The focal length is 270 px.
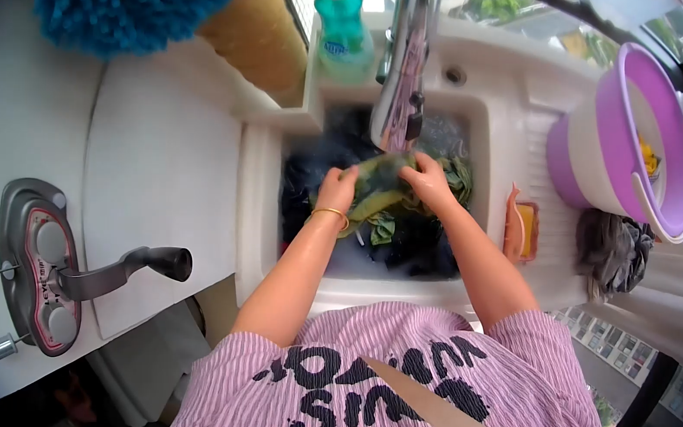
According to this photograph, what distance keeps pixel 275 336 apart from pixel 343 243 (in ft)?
0.923

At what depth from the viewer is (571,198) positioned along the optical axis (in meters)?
0.412

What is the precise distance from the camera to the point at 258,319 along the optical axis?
35.4 centimetres

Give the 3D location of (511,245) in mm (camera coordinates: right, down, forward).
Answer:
(337, 68, 451)

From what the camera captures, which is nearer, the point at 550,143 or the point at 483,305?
the point at 483,305

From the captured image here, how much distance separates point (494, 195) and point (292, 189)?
1.399 feet

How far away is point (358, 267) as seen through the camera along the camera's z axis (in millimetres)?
585

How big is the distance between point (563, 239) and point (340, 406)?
1.980ft

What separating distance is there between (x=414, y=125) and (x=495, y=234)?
15.25 inches

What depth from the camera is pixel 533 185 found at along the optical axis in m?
0.479

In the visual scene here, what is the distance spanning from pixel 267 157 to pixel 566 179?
645 mm

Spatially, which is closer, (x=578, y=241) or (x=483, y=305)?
(x=483, y=305)

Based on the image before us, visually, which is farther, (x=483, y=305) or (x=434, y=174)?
(x=434, y=174)

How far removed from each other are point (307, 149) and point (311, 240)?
0.791 feet

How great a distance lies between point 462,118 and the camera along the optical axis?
0.536 meters

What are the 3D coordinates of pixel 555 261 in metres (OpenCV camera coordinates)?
(0.498, 0.121, 0.466)

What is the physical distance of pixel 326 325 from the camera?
43.8 centimetres

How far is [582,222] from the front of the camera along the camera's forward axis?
440mm

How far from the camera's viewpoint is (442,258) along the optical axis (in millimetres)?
548

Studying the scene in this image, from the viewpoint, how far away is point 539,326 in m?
0.261

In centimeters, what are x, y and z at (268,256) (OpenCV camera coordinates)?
(-15.6, 9.4, 55.5)
